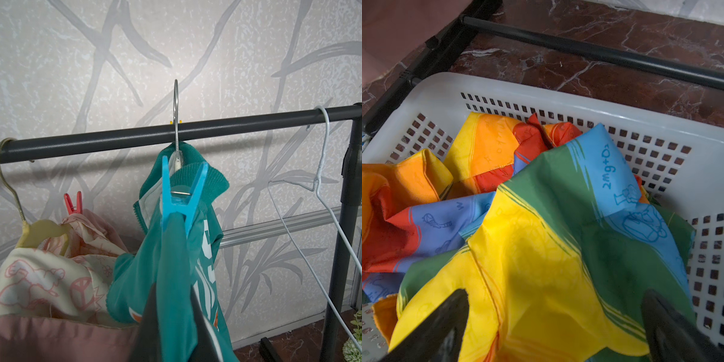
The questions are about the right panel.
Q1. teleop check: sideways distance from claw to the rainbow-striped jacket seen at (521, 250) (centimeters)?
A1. Left by 1.9 centimeters.

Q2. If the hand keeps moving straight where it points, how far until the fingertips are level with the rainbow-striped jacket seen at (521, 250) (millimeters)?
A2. 24 millimeters.

